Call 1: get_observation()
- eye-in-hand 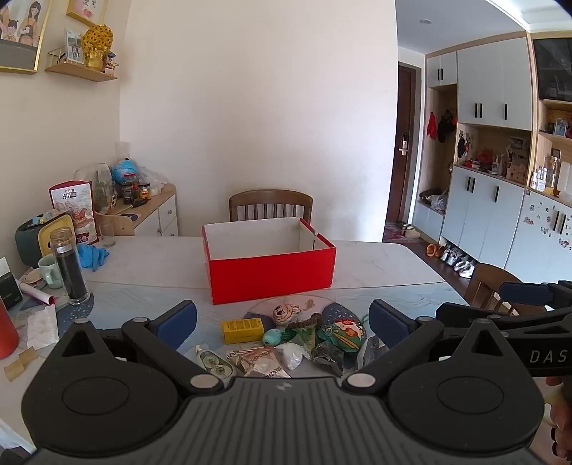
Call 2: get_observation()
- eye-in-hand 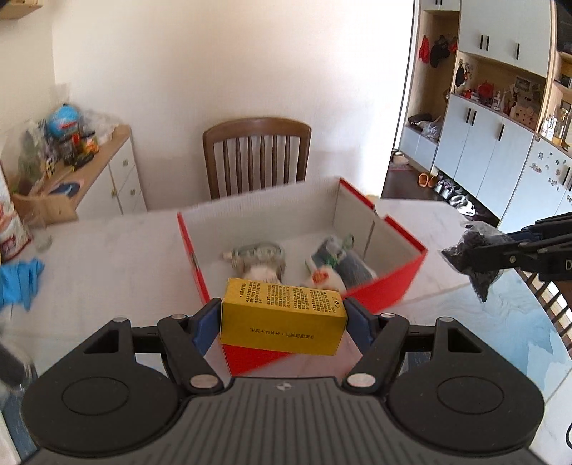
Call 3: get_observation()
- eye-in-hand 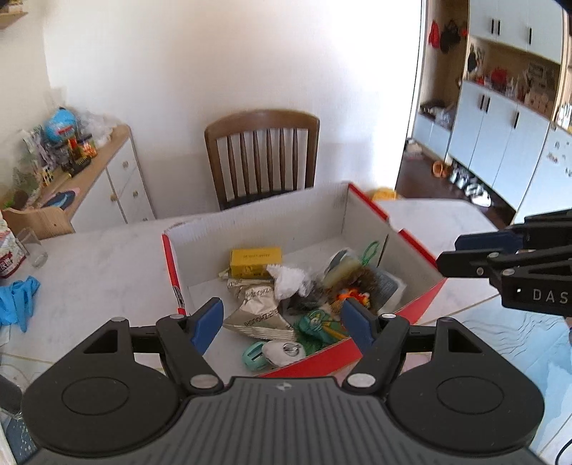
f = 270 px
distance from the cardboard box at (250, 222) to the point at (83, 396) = 12.9 in.
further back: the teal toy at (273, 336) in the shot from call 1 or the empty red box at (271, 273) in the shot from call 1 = The empty red box.
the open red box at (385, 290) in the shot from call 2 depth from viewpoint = 12.3 in.
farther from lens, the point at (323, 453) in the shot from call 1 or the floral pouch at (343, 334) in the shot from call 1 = The floral pouch at (343, 334) in the shot from call 1.
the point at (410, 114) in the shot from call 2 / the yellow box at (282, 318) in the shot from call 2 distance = 131.6 in.
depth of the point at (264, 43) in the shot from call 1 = 46.5 in.
